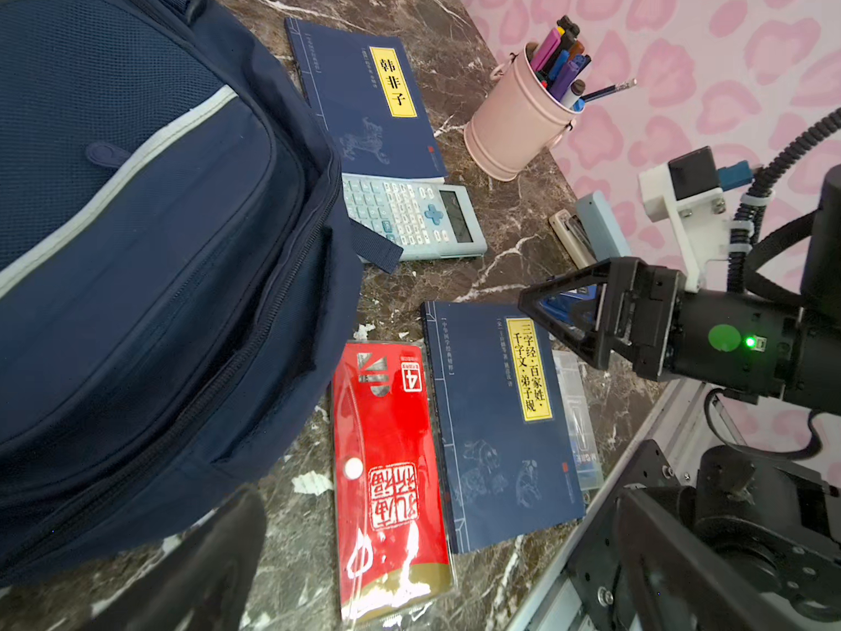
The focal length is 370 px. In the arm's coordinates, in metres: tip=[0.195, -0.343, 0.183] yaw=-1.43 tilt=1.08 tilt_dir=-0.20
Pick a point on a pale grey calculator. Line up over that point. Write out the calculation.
Pale grey calculator: pixel (422, 214)
Where the gripper would land: (278, 521)
Gap right in the image ~ 0.084 m
Gap up in the image ~ 0.247 m
Image right, in the arm's axes = (cos(yaw), sin(yaw)) = (cos(-1.43), sin(-1.43)) = (0.140, -0.990)
Image up, in the arm's axes = (-sin(yaw), cos(yaw)) = (0.990, 0.140)
Move = gap right * image right + gap up * image up = 0.084 * (0.140, -0.990) + 0.247 * (0.990, 0.140) = (0.256, -0.049) m
Goal = tip + move = (0.195, -0.343) + (0.256, -0.049) = (0.451, -0.392) m
Length of the move = sqrt(0.256**2 + (-0.049)**2) = 0.261 m
Lined up to begin with (within 0.02 m)? 0.261 >= 0.02, so no
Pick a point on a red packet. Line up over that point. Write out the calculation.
Red packet: pixel (396, 572)
Where the gripper would land: (278, 521)
Gap right in the image ~ 0.078 m
Gap up in the image ~ -0.027 m
Image right, in the arm's axes = (cos(yaw), sin(yaw)) = (cos(-1.43), sin(-1.43)) = (0.140, -0.990)
Image up, in the arm's axes = (-sin(yaw), cos(yaw)) = (0.990, 0.140)
Move = gap right * image right + gap up * image up = 0.078 * (0.140, -0.990) + (-0.027) * (0.990, 0.140) = (-0.016, -0.081) m
Goal = tip + move = (0.195, -0.343) + (-0.016, -0.081) = (0.179, -0.424) m
Length of the move = sqrt((-0.016)**2 + (-0.081)**2) = 0.083 m
Lined up to begin with (within 0.02 m)? 0.083 >= 0.02, so no
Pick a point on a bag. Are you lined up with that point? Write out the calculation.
Bag: pixel (142, 242)
Where the gripper would land: (278, 521)
Gap right in the image ~ -0.099 m
Gap up in the image ~ 0.112 m
Image right, in the arm's axes = (cos(yaw), sin(yaw)) = (cos(-1.43), sin(-1.43)) = (0.140, -0.990)
Image up, in the arm's axes = (-sin(yaw), cos(yaw)) = (0.990, 0.140)
Move = gap right * image right + gap up * image up = -0.099 * (0.140, -0.990) + 0.112 * (0.990, 0.140) = (0.097, 0.114) m
Goal = tip + move = (0.195, -0.343) + (0.097, 0.114) = (0.292, -0.229) m
Length of the move = sqrt(0.097**2 + 0.114**2) = 0.150 m
Lined up (within 0.02 m)? 0.150 >= 0.02, so no
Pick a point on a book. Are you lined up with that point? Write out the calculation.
Book: pixel (511, 480)
Where the gripper would land: (278, 521)
Gap right in the image ~ 0.178 m
Gap up in the image ~ 0.026 m
Image right, in the arm's axes = (cos(yaw), sin(yaw)) = (cos(-1.43), sin(-1.43)) = (0.140, -0.990)
Image up, in the arm's axes = (-sin(yaw), cos(yaw)) = (0.990, 0.140)
Move = gap right * image right + gap up * image up = 0.178 * (0.140, -0.990) + 0.026 * (0.990, 0.140) = (0.051, -0.173) m
Goal = tip + move = (0.195, -0.343) + (0.051, -0.173) = (0.246, -0.516) m
Length of the move = sqrt(0.051**2 + (-0.173)**2) = 0.180 m
Lined up (within 0.02 m)? 0.180 >= 0.02, so no
